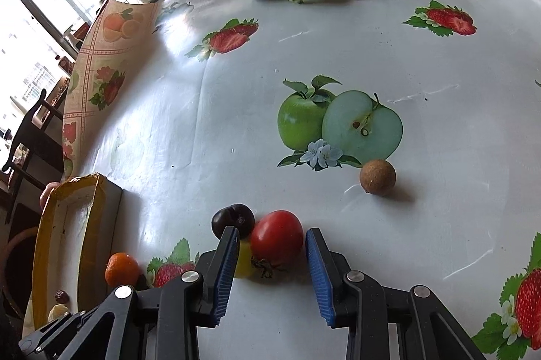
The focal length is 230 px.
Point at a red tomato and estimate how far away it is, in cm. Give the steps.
Location: (276, 238)
Edges: (250, 247), (302, 229)
Apparent span = √((302 - 250)² + (247 - 229)²) = 55 px
True span ≈ 2.9 cm
Depth = focal length · true span / apparent span = 230 · 2.9 / 55 = 12.1 cm
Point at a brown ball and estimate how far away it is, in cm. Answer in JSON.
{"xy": [377, 174], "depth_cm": 11.4}
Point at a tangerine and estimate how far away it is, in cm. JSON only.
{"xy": [123, 270], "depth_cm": 14.6}
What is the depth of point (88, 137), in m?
0.321
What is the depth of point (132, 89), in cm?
28.8
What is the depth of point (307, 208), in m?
0.140
